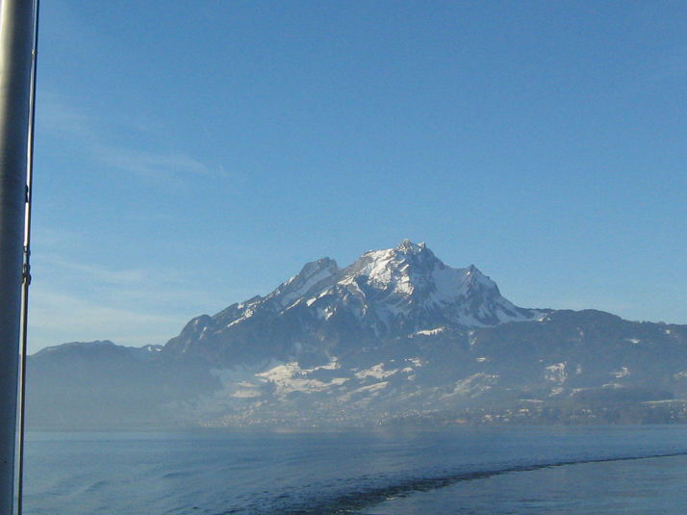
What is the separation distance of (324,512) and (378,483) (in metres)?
23.0

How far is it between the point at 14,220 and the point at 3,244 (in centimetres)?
12

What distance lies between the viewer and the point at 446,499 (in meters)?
63.9

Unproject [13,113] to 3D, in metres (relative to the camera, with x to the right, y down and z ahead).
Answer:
(-1.44, -0.63, 3.26)

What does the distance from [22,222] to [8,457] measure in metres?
0.96

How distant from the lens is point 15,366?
296 centimetres

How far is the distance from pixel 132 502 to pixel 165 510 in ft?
19.5

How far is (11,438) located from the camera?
290 cm

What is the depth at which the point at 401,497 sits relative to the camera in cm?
6508

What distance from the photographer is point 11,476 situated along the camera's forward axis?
2928mm

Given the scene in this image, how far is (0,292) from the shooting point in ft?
9.83

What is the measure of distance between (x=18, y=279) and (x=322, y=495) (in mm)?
65341

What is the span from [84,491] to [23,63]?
2864 inches

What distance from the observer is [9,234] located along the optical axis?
3080mm

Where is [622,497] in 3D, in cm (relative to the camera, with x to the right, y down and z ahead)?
(2389, 2062, 6535)

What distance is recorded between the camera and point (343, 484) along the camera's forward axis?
74243 millimetres

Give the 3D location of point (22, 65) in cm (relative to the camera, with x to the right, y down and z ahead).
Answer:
(-144, -86, 335)

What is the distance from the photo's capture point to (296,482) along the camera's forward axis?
77294mm
